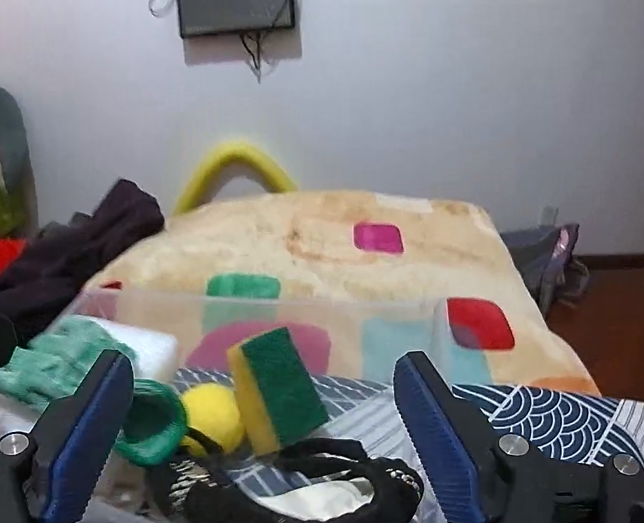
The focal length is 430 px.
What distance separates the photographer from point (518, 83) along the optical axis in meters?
1.377

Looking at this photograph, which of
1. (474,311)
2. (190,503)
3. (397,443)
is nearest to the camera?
(190,503)

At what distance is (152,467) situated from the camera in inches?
6.39

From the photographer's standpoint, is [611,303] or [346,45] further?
[611,303]

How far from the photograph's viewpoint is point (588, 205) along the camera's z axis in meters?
1.600

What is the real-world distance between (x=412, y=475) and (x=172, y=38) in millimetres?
1537

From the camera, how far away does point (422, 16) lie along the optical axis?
4.181 ft

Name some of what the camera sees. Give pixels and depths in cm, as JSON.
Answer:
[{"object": "green knit glove", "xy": [59, 364], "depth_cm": 18.6}, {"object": "black slipper", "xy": [294, 506], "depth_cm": 13.4}, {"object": "yellow-and-green sponge", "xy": [277, 388], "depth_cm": 22.9}, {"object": "yellow ball", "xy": [212, 416], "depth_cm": 22.2}]

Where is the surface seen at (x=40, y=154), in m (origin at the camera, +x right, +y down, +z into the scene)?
(-1.161, -0.449, 1.459)

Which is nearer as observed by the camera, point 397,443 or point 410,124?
point 397,443

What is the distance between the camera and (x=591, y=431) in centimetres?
21.7

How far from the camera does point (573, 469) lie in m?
0.072

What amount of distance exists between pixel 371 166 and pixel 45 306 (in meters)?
1.192

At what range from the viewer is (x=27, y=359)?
7.46 inches

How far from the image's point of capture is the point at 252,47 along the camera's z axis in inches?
52.06

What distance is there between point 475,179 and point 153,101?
1.242 m

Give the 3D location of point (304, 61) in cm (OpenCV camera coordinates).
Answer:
(-4.6, -68.5, 135.0)

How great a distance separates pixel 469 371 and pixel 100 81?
1.549m
